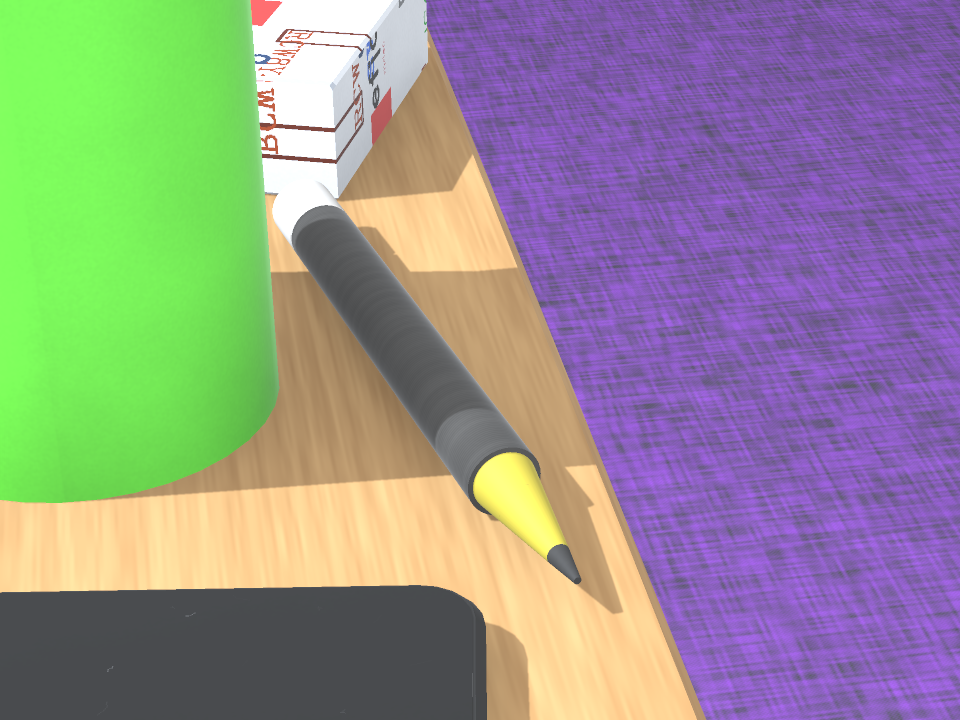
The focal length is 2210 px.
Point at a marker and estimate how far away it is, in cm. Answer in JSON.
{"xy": [422, 370], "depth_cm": 38.9}
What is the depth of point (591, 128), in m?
2.396
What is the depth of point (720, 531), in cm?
172.1
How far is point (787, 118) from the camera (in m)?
2.410
